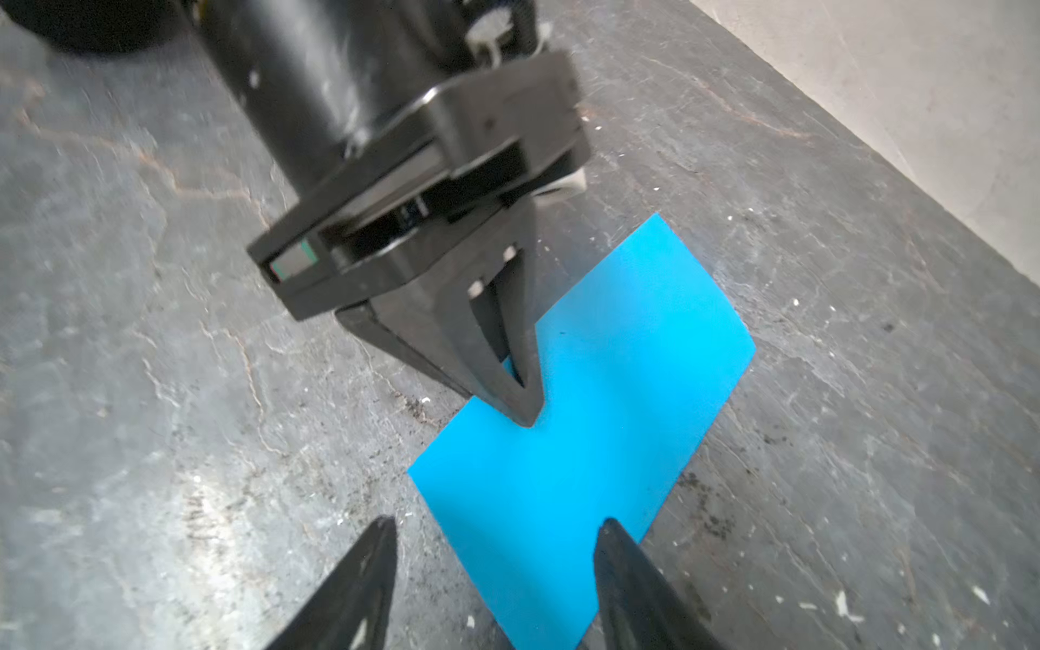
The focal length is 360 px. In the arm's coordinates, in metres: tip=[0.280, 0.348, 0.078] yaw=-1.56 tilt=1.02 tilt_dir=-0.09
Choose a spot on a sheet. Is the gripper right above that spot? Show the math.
Sheet: pixel (590, 427)
Going straight down, the gripper lands at: (471, 542)
Offset right in the picture: about 0.053 m
Offset up in the picture: about 0.043 m
Picture right, in the arm's axes = (cos(yaw), sin(yaw)) = (cos(-1.56), sin(-1.56)) = (0.011, -1.000)
Picture up, in the arm's axes = (-sin(yaw), cos(yaw)) = (1.000, 0.011)
Move = offset right * picture right + offset up * picture up = 0.053 * (0.011, -1.000) + 0.043 * (1.000, 0.011) = (0.044, -0.053) m
New position = tip + move = (0.280, 0.348) + (0.044, -0.053) = (0.324, 0.295) m
Length of the move = sqrt(0.044^2 + (-0.053)^2) = 0.069 m
Lined up (within 0.02 m)? 0.069 >= 0.02, so no
